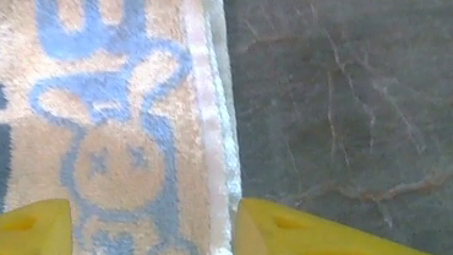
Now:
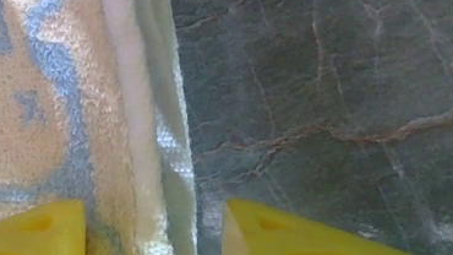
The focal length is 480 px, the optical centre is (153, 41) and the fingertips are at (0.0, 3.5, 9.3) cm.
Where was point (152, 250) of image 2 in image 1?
out of view
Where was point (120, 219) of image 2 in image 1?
[197, 236]
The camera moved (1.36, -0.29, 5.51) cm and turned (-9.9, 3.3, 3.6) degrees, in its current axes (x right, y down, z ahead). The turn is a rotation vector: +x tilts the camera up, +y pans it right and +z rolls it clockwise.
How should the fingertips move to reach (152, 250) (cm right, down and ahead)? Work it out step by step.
Same point in image 1: out of view, so can't triangulate
Depth by eye ≈ 8.8 cm
Right of the camera = (x - centre x) * depth / focal length = (152 - 153) * 8.8 / 480 = 0.0 cm
Down from the camera = (y - centre y) * depth / focal length = (250 - 41) * 8.8 / 480 = 3.8 cm
From the fingertips = (right, down, depth) - fingertips = (0.0, 3.8, 8.8) - (0.0, 3.5, 9.3) = (0.0, 0.3, -0.5) cm
Would the fingertips close on that exact spot? yes
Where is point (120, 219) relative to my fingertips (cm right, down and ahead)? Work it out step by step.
Same point in image 1: (197, 236)
Lens distortion: small
Without the rotation = (197, 236) rotated by (9.9, -3.3, -3.6) degrees = (177, 142)
Shift in y = 142 - 219 = -77 px
Pixels from centre = 142 - 41 = 101 px
Depth = (focal length * move down - pixels from centre * move ahead) / shift = (480 * (-0.29) - 101 * 5.51) / (-77) = (-139.2 - 556.51) / (-77) = -695.71 / (-77) = 9.0 cm
Right of the camera = (x - centre x) * depth / focal length = (120 - 153) * 9.0 / 480 = -0.6 cm
Down from the camera = (y - centre y) * depth / focal length = (219 - 41) * 9.0 / 480 = 3.3 cm
From the fingertips = (right, down, depth) - fingertips = (-0.6, 3.3, 9.0) - (0.0, 3.5, 9.3) = (-0.6, -0.2, -0.3) cm
Would the fingertips close on that exact spot? yes
